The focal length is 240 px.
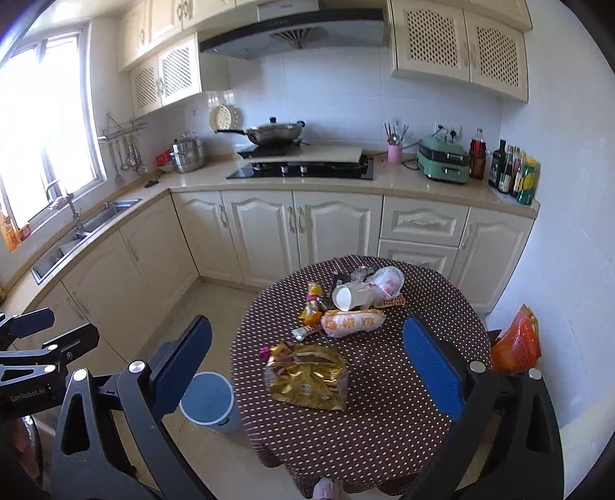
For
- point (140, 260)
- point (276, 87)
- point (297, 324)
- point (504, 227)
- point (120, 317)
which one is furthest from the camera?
point (276, 87)

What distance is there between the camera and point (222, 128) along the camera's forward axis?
1478mm

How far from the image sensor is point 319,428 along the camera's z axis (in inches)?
11.89

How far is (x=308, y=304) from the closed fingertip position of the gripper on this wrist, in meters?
0.40

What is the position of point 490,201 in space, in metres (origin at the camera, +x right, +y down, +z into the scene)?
(0.810, -0.213, 0.801)

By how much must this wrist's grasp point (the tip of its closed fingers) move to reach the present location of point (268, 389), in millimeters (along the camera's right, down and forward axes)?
(-67, 201, 222)

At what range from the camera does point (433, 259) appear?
1.05m

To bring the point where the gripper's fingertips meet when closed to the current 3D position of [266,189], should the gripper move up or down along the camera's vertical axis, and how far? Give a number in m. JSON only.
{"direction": "up", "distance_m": 0.324}

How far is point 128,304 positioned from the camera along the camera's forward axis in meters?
1.00

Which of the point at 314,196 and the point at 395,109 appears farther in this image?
the point at 395,109

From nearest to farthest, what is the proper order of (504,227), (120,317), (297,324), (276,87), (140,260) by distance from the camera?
(297,324), (504,227), (120,317), (140,260), (276,87)

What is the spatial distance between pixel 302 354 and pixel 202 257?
53.70 inches

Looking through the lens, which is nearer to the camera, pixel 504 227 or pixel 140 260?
pixel 504 227

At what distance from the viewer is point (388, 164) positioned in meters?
1.21

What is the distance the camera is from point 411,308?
497mm

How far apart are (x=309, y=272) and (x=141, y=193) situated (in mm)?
1297

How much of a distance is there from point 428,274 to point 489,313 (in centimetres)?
100.0

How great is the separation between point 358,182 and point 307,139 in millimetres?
661

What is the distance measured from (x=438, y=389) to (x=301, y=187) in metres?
1.03

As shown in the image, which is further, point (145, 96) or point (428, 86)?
point (145, 96)

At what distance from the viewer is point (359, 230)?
1.09 meters

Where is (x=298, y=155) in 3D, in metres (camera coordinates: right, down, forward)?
(-0.043, -0.477, 1.141)

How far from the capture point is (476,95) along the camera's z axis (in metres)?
0.93

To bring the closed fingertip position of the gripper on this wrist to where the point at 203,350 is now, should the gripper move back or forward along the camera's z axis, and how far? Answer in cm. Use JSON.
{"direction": "back", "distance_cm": 3.2}

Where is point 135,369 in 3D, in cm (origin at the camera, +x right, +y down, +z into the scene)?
(-6.3, 4.4, 6.1)

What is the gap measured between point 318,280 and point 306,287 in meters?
0.04

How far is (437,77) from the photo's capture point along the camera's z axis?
2.681 feet
